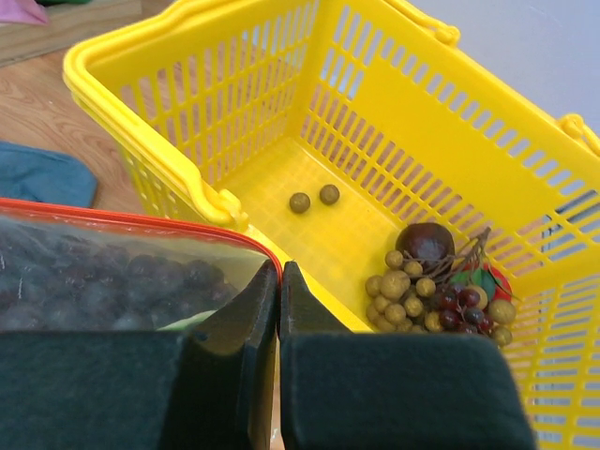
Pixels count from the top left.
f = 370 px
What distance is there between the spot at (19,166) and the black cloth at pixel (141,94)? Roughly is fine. I don't see the black cloth anywhere in the frame.
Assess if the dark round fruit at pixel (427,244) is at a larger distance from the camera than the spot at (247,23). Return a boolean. True
